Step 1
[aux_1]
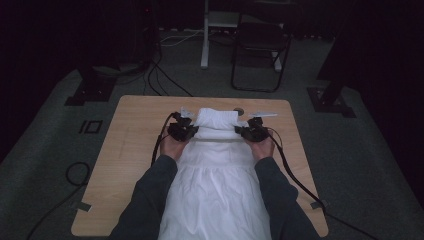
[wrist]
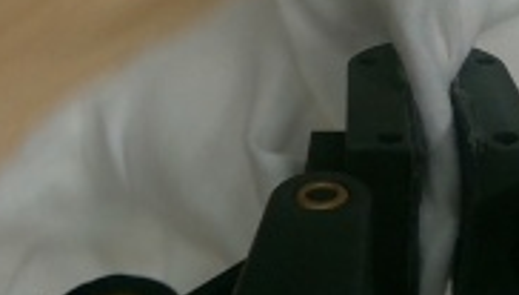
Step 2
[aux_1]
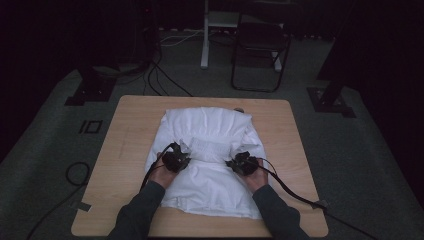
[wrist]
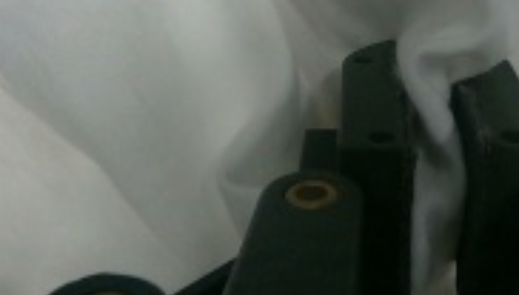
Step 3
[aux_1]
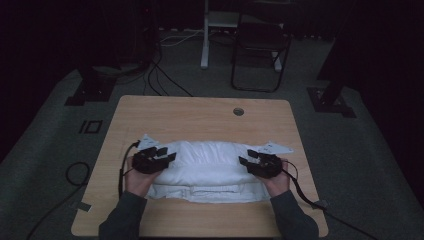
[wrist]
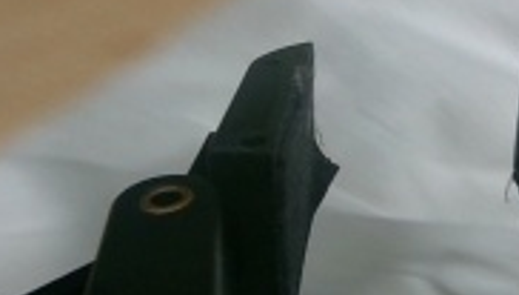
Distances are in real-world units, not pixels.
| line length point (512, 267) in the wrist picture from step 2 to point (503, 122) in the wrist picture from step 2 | 1.9 centimetres |
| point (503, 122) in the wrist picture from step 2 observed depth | 7.9 centimetres |
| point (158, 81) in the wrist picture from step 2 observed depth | 13.1 centimetres |
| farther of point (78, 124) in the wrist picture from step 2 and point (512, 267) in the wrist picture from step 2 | Point (78, 124) in the wrist picture from step 2 |
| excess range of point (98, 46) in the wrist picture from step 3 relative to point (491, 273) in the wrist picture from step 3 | 4.5 centimetres |
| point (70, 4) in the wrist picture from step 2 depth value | 13.8 centimetres |
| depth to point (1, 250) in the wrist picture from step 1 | 21.0 centimetres |
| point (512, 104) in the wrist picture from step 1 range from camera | 8.5 centimetres |
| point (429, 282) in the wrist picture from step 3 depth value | 21.0 centimetres |
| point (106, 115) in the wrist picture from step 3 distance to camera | 23.9 centimetres |
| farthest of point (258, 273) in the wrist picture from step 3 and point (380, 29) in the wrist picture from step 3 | Point (380, 29) in the wrist picture from step 3 |
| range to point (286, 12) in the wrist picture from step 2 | 12.6 centimetres |
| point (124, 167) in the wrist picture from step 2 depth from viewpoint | 13.3 centimetres |
